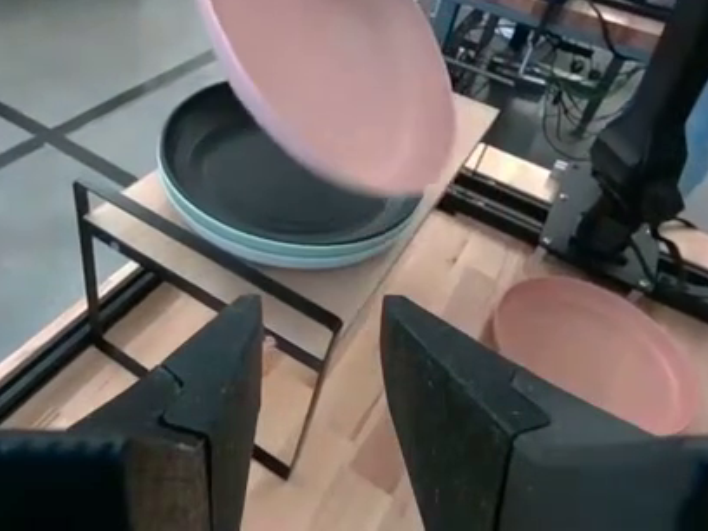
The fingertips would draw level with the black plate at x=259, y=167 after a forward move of 13 inches.
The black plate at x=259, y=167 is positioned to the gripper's left.
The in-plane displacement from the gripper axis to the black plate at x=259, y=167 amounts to 1 inch left and 2 inches down.
